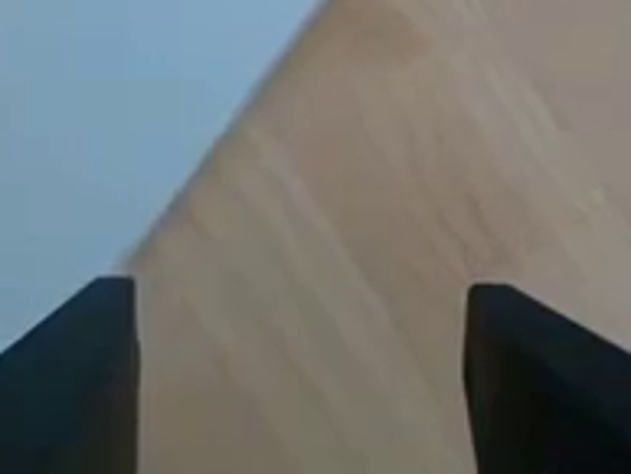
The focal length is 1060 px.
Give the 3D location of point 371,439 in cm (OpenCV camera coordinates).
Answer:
(0.8, 3.1, 16.9)

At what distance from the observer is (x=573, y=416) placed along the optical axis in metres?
0.082

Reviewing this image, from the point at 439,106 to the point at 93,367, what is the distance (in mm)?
111

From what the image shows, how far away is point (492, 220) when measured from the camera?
18.1 centimetres

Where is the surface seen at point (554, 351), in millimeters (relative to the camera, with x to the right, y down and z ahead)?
(19, 9, 90)

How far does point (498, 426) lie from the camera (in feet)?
0.318

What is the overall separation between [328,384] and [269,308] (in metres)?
0.015

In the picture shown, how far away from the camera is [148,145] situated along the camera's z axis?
0.543 ft

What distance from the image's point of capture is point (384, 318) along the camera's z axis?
0.173 metres

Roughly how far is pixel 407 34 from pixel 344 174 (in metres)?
0.028

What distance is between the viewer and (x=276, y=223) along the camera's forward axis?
17.0cm

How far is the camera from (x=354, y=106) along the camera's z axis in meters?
0.178

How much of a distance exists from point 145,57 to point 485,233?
6.3 cm

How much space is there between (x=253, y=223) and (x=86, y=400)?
0.092 meters

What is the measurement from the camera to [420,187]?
0.586 feet

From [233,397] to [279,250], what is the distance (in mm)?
24

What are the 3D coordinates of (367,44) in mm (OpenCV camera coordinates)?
(9, -33, 181)

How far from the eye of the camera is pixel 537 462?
0.089m
